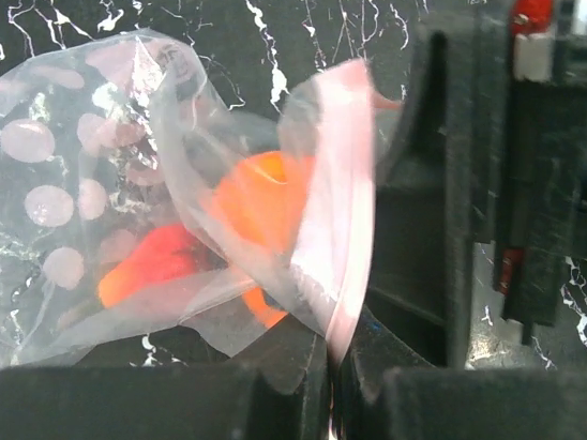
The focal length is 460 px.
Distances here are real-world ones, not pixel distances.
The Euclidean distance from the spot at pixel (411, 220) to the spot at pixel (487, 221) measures 28mm.
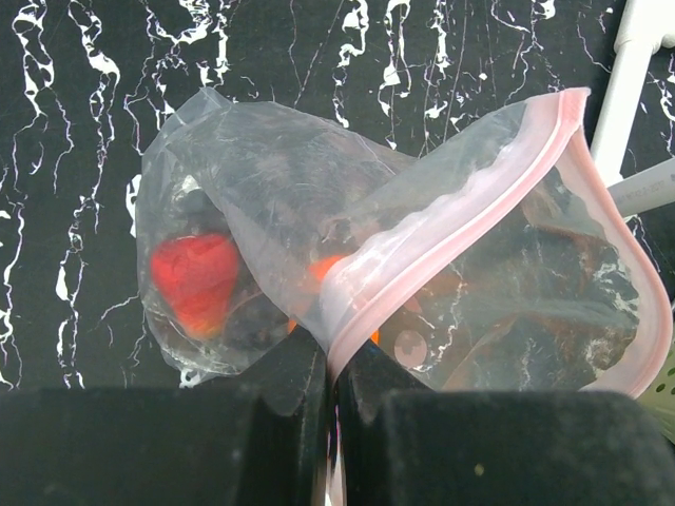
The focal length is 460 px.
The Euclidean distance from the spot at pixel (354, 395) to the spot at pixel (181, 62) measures 388mm.
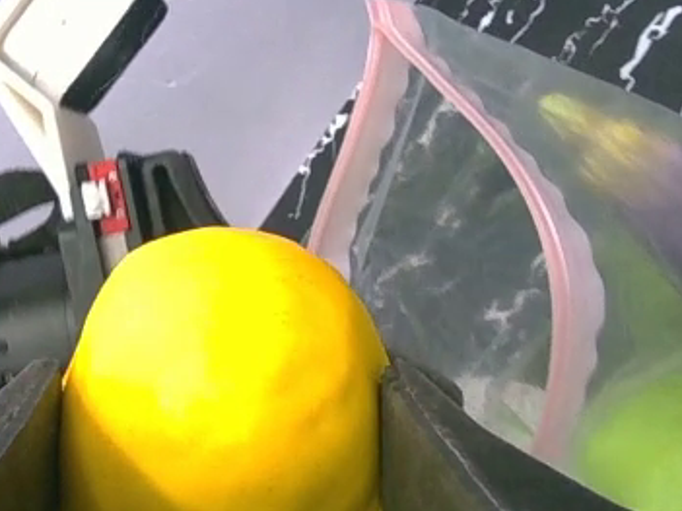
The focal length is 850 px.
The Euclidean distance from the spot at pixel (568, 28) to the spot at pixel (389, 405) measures 513mm.
